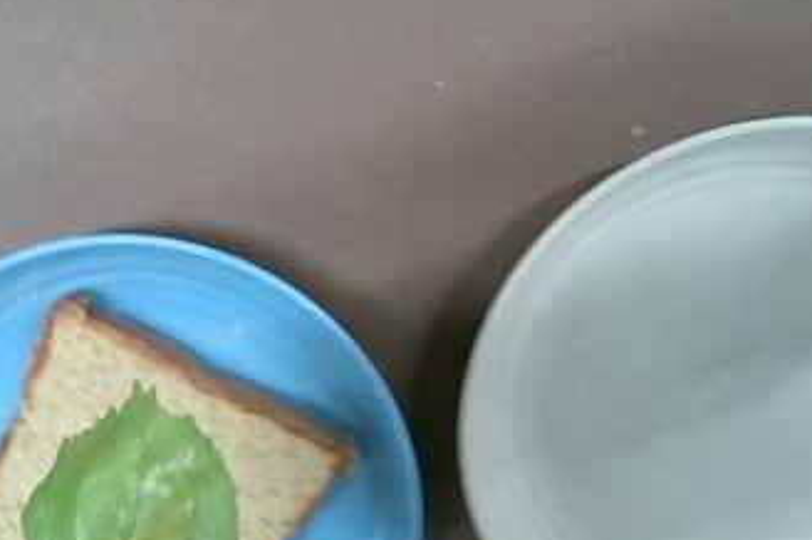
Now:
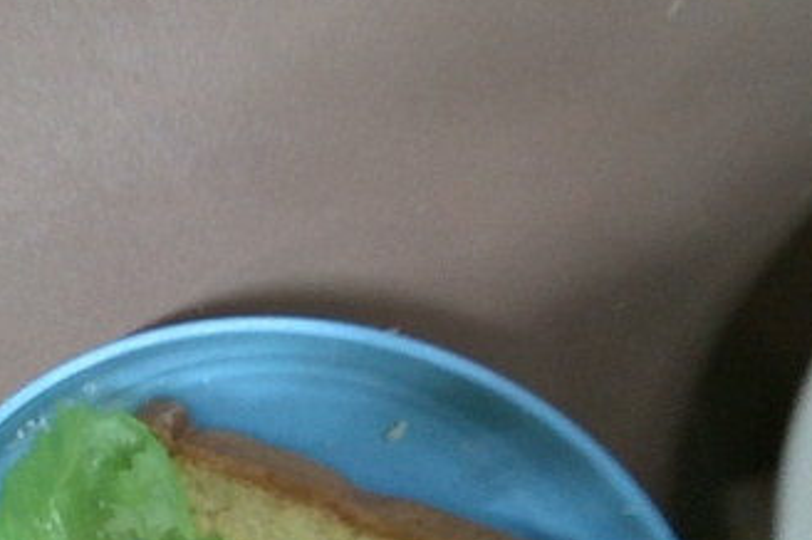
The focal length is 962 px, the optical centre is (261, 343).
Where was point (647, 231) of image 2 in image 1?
[412, 221]
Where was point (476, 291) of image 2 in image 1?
[301, 245]
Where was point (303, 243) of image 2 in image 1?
[191, 198]
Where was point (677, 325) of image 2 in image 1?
[424, 285]
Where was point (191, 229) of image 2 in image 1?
[118, 177]
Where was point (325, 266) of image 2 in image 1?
[204, 215]
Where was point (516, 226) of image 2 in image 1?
[330, 206]
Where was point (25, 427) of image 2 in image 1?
out of view
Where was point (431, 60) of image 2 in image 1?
[290, 90]
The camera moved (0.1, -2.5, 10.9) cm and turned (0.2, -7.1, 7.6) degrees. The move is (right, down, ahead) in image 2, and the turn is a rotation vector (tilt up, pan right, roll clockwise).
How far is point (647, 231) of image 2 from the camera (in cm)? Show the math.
Match in image 1: (412, 221)
Lens distortion: small
Without the rotation = (412, 221) rotated by (-0.2, 7.1, -7.6) degrees = (519, 194)
Parallax in x = 519 - 647 = -128 px
Pixels from centre = 519 - 261 = 258 px
Depth = (focal length * move right - pixels from centre * move ahead) / parallax = (962 * 0.1 - 258 * 10.9) / (-128) = (96.2 - 2812.2) / (-128) = -2716 / (-128) = 21.2 cm
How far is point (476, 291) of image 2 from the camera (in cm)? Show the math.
Match in image 1: (301, 245)
Lens distortion: small
Without the rotation = (301, 245) rotated by (-0.2, 7.1, -7.6) degrees = (408, 235)
Parallax in x = 408 - 476 = -68 px
Pixels from centre = 408 - 261 = 147 px
Depth = (focal length * move right - pixels from centre * move ahead) / parallax = (962 * 0.1 - 147 * 10.9) / (-68) = (96.2 - 1602.3) / (-68) = -1506.1 / (-68) = 22.1 cm
